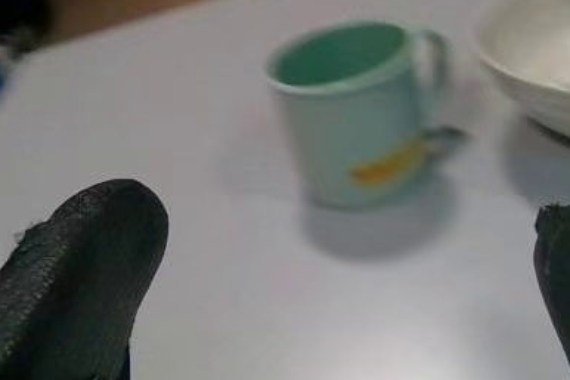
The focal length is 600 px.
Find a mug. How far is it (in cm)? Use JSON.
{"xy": [355, 98], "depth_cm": 29.1}
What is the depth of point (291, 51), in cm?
34.6
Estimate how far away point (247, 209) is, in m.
0.359
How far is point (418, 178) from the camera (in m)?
0.337
